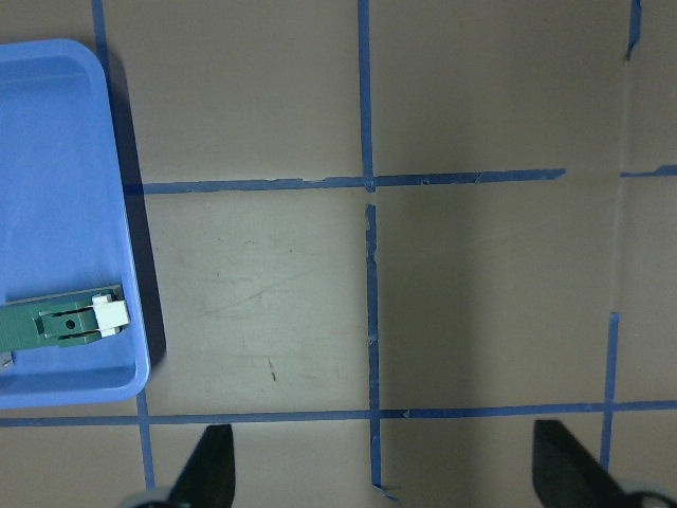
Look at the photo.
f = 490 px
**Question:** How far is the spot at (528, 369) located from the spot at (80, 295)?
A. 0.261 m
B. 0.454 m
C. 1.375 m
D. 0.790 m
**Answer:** B

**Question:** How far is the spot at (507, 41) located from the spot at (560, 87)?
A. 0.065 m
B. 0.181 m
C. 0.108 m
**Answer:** A

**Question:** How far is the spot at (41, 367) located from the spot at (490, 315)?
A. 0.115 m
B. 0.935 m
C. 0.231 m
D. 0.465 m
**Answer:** D

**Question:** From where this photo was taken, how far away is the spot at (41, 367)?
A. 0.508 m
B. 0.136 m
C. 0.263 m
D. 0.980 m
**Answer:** A

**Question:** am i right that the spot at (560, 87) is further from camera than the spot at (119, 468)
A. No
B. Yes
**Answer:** A

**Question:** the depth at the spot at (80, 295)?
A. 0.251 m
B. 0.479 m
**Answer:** B

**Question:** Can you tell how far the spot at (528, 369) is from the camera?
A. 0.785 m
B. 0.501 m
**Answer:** B

